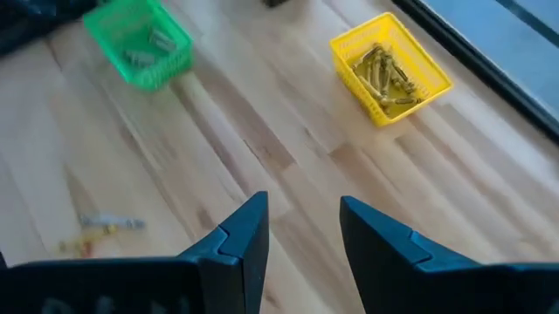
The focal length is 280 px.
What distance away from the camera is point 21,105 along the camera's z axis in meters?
0.457

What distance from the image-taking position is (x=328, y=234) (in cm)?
38.8

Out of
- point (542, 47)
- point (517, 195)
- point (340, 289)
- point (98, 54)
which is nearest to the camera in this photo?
point (340, 289)

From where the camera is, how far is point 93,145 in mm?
434

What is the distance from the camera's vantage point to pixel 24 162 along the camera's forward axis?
427mm

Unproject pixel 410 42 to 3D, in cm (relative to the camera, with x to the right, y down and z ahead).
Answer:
(18.5, -17.0, 41.6)

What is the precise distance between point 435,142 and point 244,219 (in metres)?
0.421

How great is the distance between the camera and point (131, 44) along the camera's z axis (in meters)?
0.485

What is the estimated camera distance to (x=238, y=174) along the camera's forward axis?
41.6 cm

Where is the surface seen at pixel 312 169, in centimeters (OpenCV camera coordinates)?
(4.0, 1.8, 41.6)

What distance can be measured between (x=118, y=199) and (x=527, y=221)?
578mm

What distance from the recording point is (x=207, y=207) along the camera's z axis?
0.402 metres

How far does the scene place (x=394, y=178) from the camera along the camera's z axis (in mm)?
410

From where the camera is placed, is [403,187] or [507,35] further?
[507,35]

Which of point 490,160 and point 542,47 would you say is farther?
point 542,47

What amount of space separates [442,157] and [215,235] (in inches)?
16.89

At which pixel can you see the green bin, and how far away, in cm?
(140,39), 48.8 cm

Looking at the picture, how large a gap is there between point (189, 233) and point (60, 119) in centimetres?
28.6
